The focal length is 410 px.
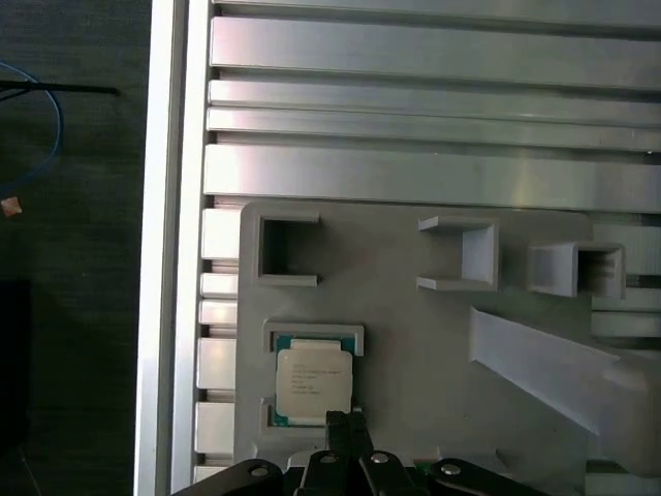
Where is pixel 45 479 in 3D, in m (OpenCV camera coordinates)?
(-0.760, 0.605, 1.078)

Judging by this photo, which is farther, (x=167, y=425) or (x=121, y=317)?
(x=121, y=317)

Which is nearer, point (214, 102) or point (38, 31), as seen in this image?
point (214, 102)

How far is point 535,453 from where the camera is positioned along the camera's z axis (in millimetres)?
251

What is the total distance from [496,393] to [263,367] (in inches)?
5.64

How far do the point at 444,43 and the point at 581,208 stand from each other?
13.5 centimetres

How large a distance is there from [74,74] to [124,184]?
32.8 cm

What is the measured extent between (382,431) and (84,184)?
113.1 cm

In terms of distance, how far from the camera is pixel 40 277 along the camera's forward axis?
1.081 metres

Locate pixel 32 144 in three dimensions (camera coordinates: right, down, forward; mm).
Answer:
(-803, -293, 1087)

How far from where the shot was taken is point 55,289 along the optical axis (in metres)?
1.082

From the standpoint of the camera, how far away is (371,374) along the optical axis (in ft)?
0.810

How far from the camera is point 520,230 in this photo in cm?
25.1

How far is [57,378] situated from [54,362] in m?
0.045

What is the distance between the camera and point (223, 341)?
25.1 cm

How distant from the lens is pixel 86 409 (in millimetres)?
1079

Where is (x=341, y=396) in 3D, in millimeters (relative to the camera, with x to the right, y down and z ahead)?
(6, 81, 231)

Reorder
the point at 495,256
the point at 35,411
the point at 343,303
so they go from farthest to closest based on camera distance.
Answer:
the point at 35,411 > the point at 343,303 > the point at 495,256

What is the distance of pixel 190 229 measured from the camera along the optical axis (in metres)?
0.251

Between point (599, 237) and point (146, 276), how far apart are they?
0.286m

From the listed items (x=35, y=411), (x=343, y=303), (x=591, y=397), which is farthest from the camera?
(x=35, y=411)

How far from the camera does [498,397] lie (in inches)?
9.83

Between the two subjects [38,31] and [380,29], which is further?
[38,31]
